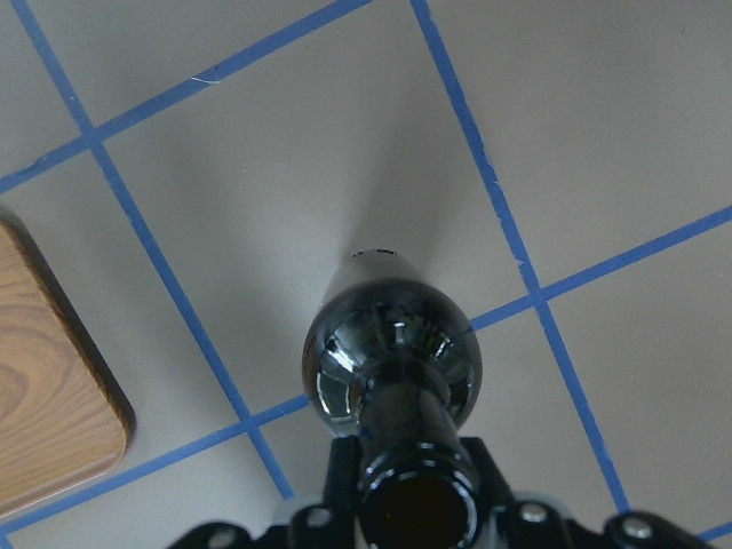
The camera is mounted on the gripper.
**What's the distance to the spot at (421,468) from the camera position, in centimeters?**
12.2 cm.

**Give me the depth of the spot at (405,317). [centimeters]**
20.2 cm.

**The spot at (90,66) — depth, in centimeters?**
35.9 cm.

**From where this photo was taken, how far away is the spot at (279,349), in centimeters?**
40.0 cm.

**How far does the spot at (534,116) lie from the point of view of this shot, in centimeters?**
36.2 cm.

